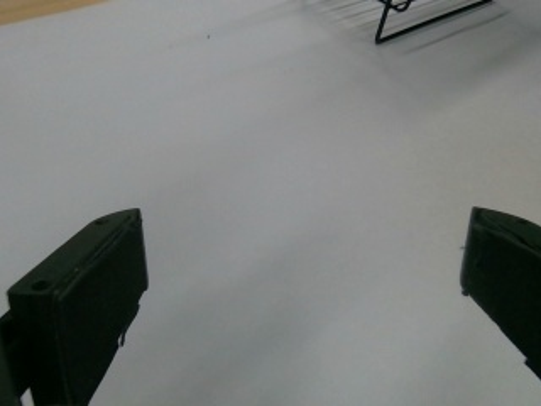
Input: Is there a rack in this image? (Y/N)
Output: Y
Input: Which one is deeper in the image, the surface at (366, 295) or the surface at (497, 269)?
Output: Between the surface at (497, 269) and the surface at (366, 295), the greater distance from the camera belongs to the surface at (366, 295).
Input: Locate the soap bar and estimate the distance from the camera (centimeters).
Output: I don't see any soap bar in this image.
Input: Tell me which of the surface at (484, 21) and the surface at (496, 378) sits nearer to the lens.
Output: From the camera's viewpoint, the closer of the surface at (484, 21) and the surface at (496, 378) is the surface at (496, 378).
